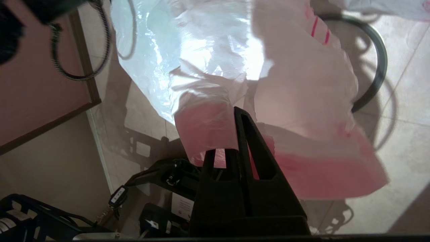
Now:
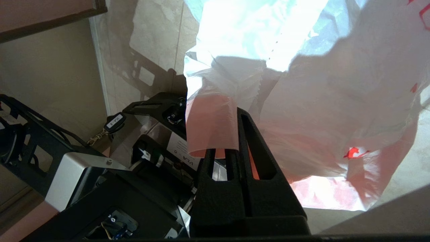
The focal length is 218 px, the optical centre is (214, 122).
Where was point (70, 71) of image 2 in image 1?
[72, 160]
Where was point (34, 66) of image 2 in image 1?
[40, 163]
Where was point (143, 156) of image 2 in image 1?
[151, 226]
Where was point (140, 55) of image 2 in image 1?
[135, 132]
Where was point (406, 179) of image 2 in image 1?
[405, 185]
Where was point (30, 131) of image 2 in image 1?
[39, 223]
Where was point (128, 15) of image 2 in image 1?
[119, 101]
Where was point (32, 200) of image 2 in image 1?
out of view
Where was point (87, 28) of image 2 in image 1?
[85, 120]
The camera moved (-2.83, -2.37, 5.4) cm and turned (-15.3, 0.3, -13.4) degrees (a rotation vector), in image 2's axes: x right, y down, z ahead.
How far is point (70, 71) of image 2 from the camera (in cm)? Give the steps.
Match in image 1: (72, 160)
Lens distortion: small
Without the rotation = (72, 160) rotated by (15.3, -0.3, 13.4) degrees = (71, 67)
Disparity in y = 67 - 71 = -4 px, too small to triangulate
Depth ≈ 82.5 cm
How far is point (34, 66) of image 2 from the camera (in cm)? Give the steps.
Match in image 1: (40, 163)
Lens distortion: small
Without the rotation = (40, 163) rotated by (15.3, -0.3, 13.4) degrees = (38, 63)
Disparity in x = 38 - 34 = 4 px, too small to triangulate
Depth ≈ 69.8 cm
